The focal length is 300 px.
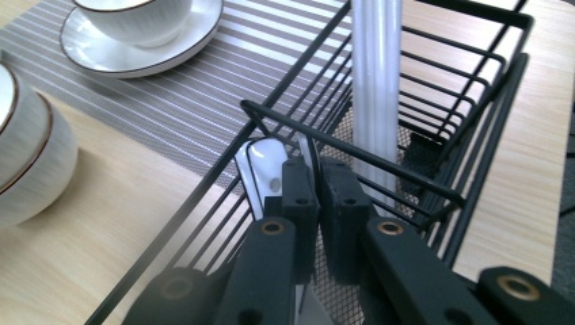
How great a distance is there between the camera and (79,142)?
28.3 centimetres

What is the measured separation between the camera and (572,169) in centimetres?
92.8

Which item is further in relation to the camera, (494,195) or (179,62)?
(179,62)

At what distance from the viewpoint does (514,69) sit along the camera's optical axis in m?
0.098

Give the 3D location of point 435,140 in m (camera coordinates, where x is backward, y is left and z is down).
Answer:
(-0.242, -0.123, -0.018)

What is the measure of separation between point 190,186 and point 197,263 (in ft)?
0.216

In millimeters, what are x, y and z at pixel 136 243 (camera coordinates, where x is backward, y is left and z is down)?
(-229, 118, 64)

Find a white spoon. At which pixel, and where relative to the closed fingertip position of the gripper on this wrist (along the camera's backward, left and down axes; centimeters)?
[263, 168], offset (0.7, 1.7, -0.4)

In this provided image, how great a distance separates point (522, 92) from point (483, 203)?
0.434 feet

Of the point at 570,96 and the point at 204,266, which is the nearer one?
the point at 204,266

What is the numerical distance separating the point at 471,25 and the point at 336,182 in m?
0.348

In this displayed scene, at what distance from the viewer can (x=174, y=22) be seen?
0.971 feet

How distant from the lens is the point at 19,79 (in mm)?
199

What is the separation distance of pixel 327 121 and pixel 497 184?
0.479ft

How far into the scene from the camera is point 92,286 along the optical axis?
0.215m

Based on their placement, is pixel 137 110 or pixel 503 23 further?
pixel 137 110

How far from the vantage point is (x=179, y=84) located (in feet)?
1.023

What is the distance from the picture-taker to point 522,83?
28.3 centimetres
